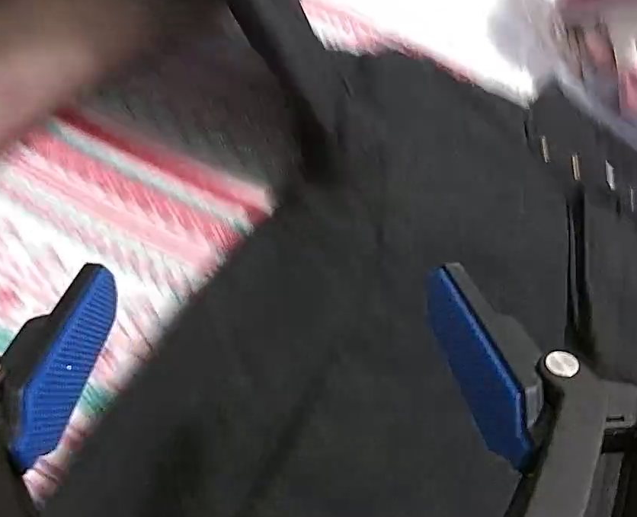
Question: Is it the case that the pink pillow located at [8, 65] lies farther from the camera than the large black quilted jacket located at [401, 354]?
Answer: no

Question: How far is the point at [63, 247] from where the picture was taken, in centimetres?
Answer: I'd estimate 21.2 cm.

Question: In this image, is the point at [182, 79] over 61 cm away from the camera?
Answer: no

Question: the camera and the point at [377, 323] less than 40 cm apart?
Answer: yes

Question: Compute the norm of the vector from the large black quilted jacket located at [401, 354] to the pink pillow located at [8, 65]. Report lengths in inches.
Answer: Roughly 9.9 in in a straight line.

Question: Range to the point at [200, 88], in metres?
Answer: It's 0.300 m away.

